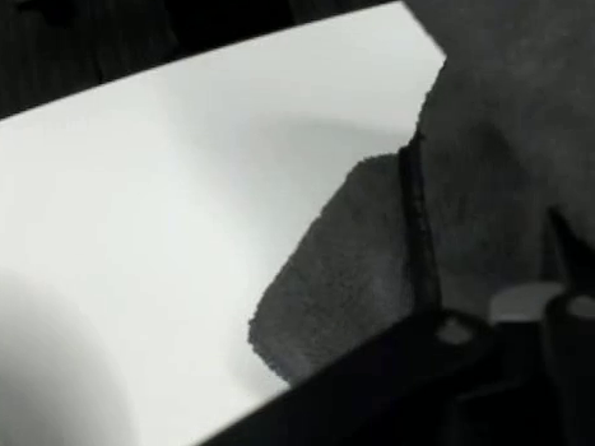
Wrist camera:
Q1. What is the depth value of point [51, 263]?
A1. roughly 34.8 cm

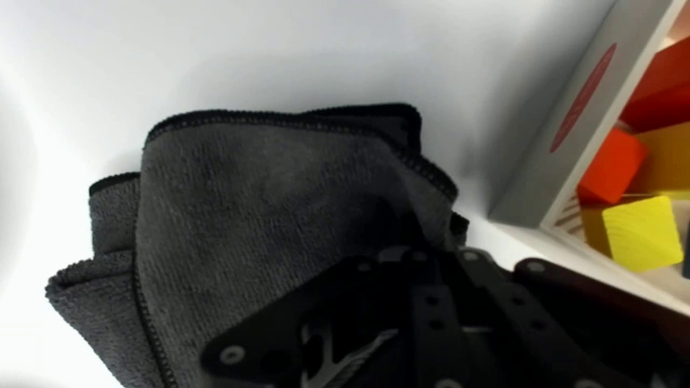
Q2. What is the depth value of point [162, 29]?
A2. roughly 21.4 cm

